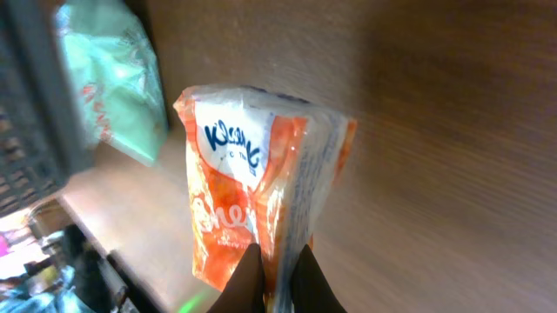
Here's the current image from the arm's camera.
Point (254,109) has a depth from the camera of 7.4 centimetres.
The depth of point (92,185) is 44.1 centimetres.
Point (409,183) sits 10.7 centimetres from the camera.
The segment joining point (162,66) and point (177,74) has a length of 1.8 centimetres.
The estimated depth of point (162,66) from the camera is 19.1 centimetres.
